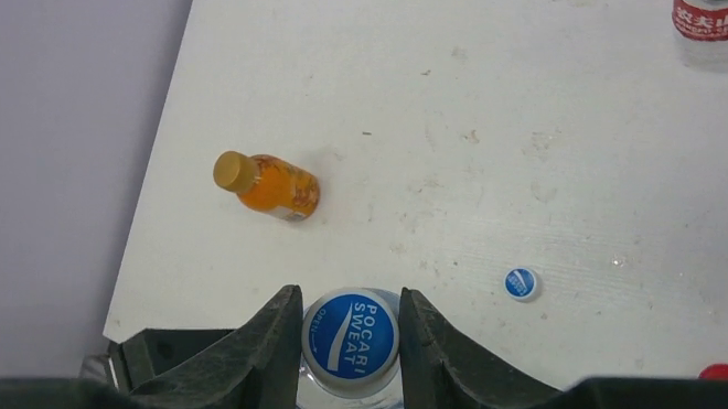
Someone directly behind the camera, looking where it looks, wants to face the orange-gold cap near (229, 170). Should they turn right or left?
left
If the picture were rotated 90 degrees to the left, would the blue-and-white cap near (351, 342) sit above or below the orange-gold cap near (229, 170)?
above
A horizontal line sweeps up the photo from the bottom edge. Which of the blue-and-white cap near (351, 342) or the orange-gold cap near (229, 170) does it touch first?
the blue-and-white cap
